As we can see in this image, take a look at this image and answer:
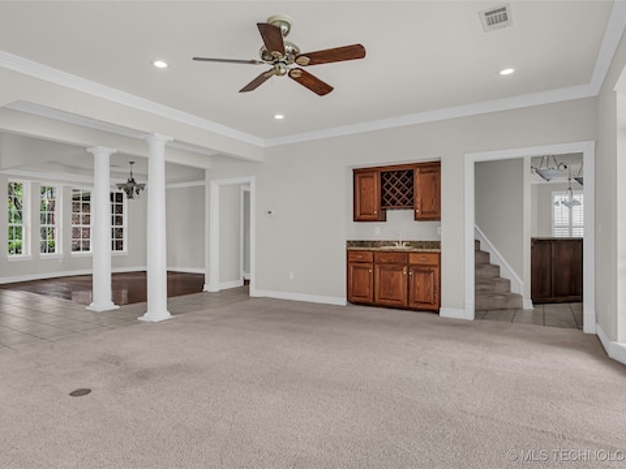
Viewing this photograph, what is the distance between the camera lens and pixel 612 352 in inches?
154

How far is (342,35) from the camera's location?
3.52 metres

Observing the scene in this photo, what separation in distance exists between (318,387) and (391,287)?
3.38 meters

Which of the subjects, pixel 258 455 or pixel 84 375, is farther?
pixel 84 375

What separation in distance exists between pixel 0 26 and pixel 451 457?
4.41 metres

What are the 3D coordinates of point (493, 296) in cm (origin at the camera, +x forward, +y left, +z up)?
(653, -278, -96)

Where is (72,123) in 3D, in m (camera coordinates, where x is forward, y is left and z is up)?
(5.50, 3.33, 1.54)

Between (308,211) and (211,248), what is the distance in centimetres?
231

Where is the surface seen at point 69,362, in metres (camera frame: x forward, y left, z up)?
(3.54, 2.17, -1.14)

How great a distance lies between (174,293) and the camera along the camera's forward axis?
762cm

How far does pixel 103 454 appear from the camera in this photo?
2.10 meters

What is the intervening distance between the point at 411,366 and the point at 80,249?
10.1m

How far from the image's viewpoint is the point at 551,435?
94.9 inches

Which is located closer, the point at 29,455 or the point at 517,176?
the point at 29,455

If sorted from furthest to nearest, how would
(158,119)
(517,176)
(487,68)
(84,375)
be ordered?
(517,176) > (158,119) > (487,68) > (84,375)

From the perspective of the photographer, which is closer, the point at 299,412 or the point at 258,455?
the point at 258,455

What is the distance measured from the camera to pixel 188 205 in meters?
11.0

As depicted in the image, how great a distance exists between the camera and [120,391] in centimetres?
292

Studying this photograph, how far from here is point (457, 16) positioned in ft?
10.7

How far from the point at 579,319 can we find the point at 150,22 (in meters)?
6.14

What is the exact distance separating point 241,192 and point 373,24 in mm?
6014

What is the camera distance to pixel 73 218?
1055 centimetres

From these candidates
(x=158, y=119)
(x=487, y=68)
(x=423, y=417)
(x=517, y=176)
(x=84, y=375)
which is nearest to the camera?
(x=423, y=417)
